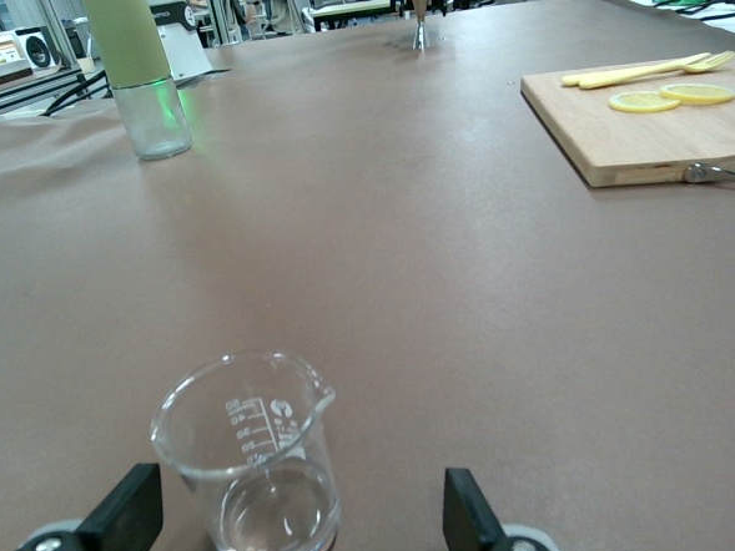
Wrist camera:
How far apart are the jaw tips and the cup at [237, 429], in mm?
The cup at [237, 429] is 32 mm away.
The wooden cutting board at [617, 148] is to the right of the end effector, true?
Yes.
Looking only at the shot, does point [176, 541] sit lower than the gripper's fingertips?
Yes.
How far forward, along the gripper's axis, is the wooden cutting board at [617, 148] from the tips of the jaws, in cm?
21.7 cm more.
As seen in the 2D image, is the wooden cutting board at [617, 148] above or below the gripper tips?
The wooden cutting board at [617, 148] appears above the gripper tips in the 2D image.
